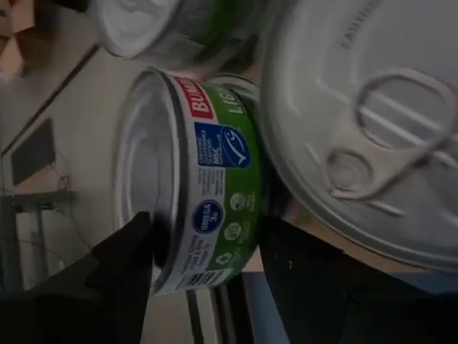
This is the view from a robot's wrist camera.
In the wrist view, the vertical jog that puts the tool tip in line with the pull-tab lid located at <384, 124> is 4.2cm up.
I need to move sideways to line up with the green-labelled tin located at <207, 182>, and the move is 0.4cm to the left.
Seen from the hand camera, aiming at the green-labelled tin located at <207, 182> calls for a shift up.
